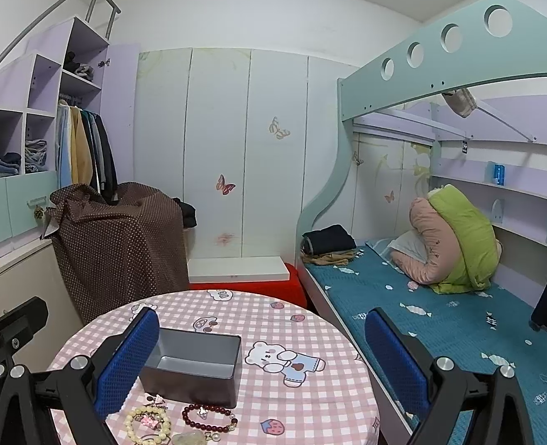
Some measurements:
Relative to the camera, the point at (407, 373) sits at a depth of 0.2 ft.
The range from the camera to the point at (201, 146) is 5.1 ft.
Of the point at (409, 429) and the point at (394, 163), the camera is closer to the point at (409, 429).
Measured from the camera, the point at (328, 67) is 5.1 ft away.
